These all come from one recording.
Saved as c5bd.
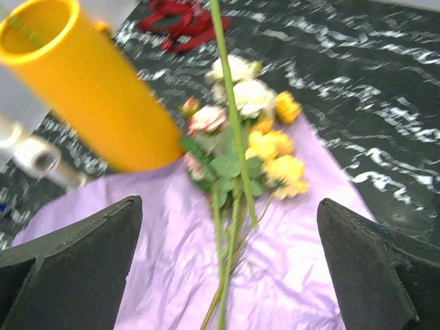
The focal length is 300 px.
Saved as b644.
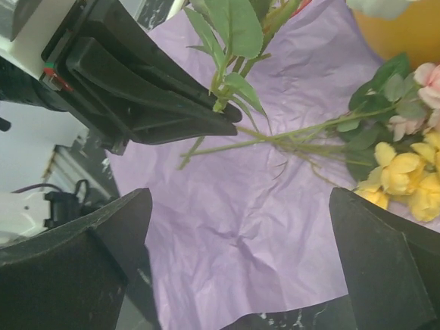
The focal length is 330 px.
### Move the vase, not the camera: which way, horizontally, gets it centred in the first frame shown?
right

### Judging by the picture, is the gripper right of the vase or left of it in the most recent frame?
left

